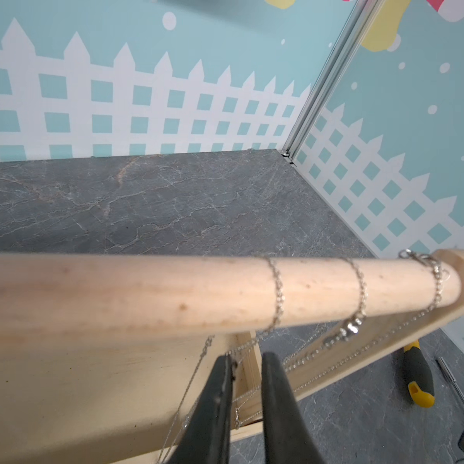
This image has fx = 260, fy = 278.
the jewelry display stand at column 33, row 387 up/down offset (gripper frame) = down: 12.6 centimetres
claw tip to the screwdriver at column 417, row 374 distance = 37.9 centimetres
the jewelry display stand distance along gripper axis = 7.6 centimetres
